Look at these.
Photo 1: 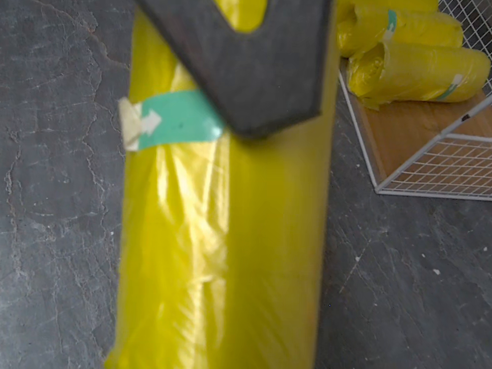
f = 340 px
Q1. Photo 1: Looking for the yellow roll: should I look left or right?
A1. Right

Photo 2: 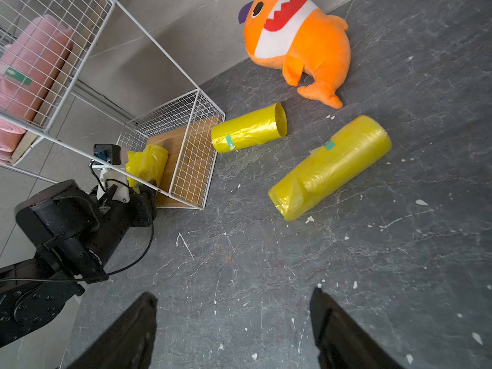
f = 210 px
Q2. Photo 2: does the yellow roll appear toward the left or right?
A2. Right

